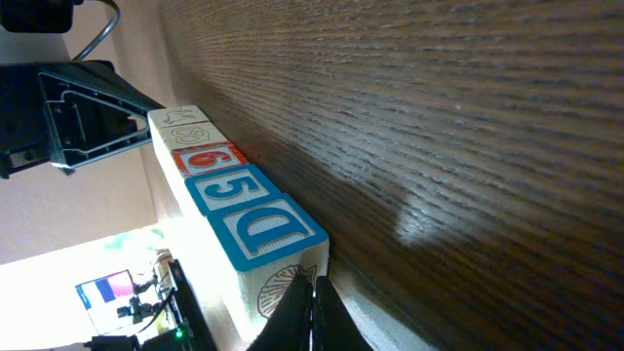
Question: Determine the additional camera distance of point (206, 121) over point (530, 180).
Answer: Around 0.134 m

Question: Determine the additional camera distance of point (285, 24) over point (433, 175).
Answer: Around 0.032 m

Question: Determine the additional camera distance of point (54, 323) over point (447, 285).
Answer: Around 2.151 m

Question: Could you estimate how far point (215, 43) is from the camera?
Answer: Around 0.148 m

